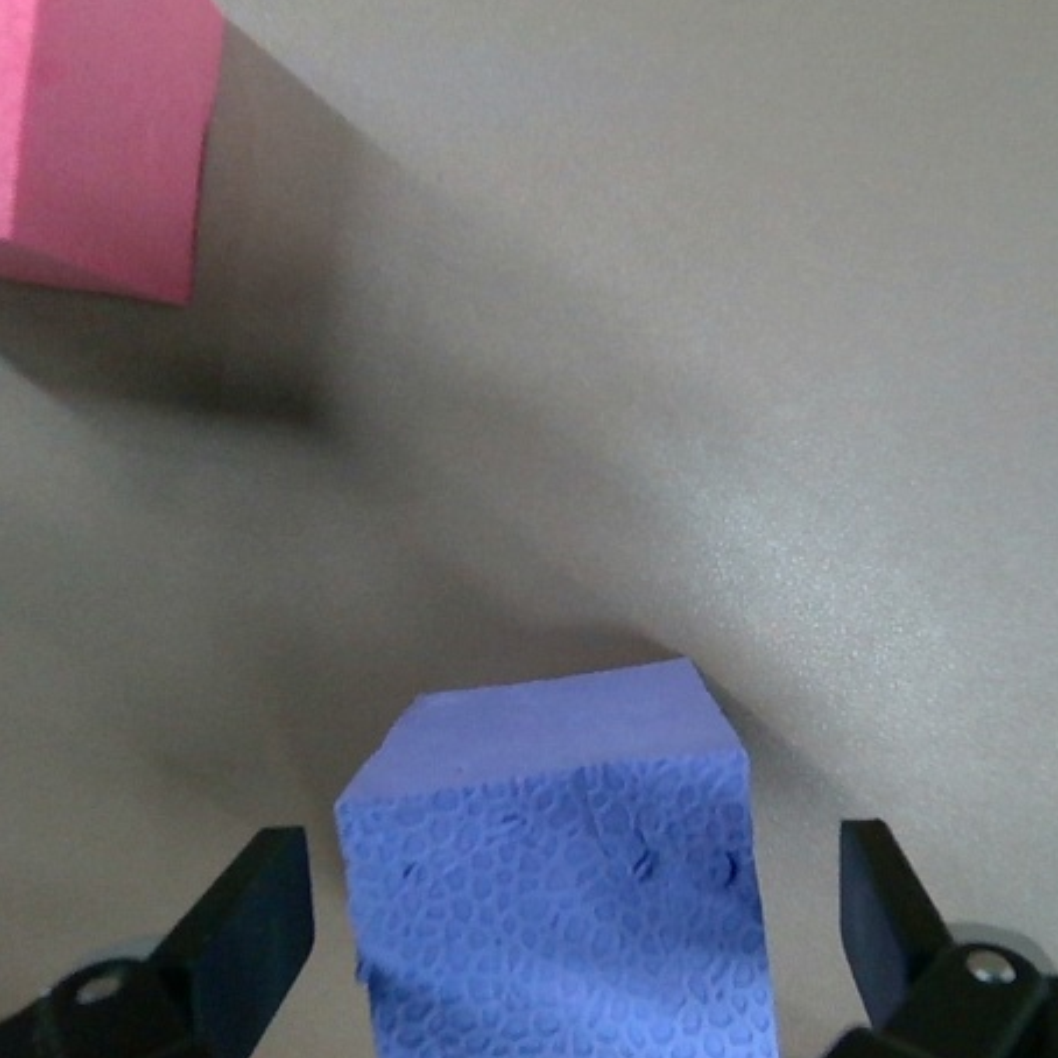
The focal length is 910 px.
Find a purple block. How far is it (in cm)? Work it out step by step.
Location: (546, 837)
Opposite edges: (351, 901), (754, 858)
Size in the image = √((754 - 351)² + (901 - 858)²) = 405 px
Physical size ≈ 5.8 cm
Distance from the camera = focal length · physical size / size in the image = 910 · 5.8 / 405 = 13.0 cm
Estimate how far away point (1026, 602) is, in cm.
19.5
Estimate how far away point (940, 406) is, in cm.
19.2
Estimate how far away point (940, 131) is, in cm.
18.9
